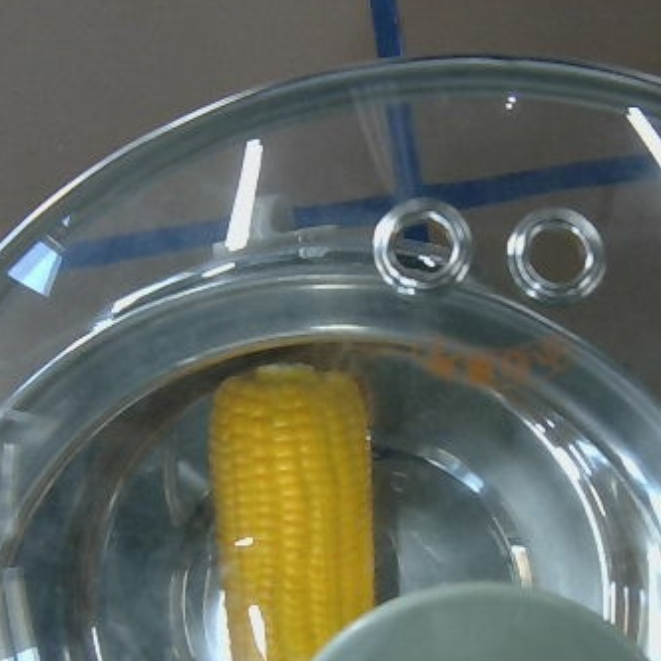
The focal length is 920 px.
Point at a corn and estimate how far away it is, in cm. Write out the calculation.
Pixel: (289, 423)
Endpoints: (223, 588), (374, 576)
Size in pixels = √((374 − 223)² + (588 − 576)²) = 151 px
True size ≈ 4.8 cm
Depth = focal length × true size ÷ size in pixels = 920 × 4.8 ÷ 151 = 29.2 cm
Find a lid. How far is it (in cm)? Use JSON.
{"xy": [546, 325], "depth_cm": 25.2}
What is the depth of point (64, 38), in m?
0.348
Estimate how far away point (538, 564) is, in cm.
32.0
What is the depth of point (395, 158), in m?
0.349
